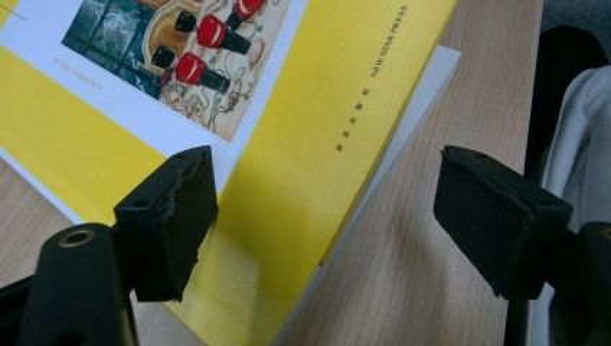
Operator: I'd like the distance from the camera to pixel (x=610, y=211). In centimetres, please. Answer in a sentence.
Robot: From where the picture was taken, pixel (x=610, y=211) is about 13.4 cm away.
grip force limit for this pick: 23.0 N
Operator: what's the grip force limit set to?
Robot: 23.0 N
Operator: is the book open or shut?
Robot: shut
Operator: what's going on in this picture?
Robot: a black two-fingered gripper is reaching over a corner of a yellow and white book on a wood-grain table.
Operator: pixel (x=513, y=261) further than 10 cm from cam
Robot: No.
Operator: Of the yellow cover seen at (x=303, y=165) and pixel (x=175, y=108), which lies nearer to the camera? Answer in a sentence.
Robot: Of the yellow cover seen at (x=303, y=165) and pixel (x=175, y=108), the shallower in depth is the yellow cover seen at (x=303, y=165).
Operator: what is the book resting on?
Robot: the book is on top of a light wood-grain table.
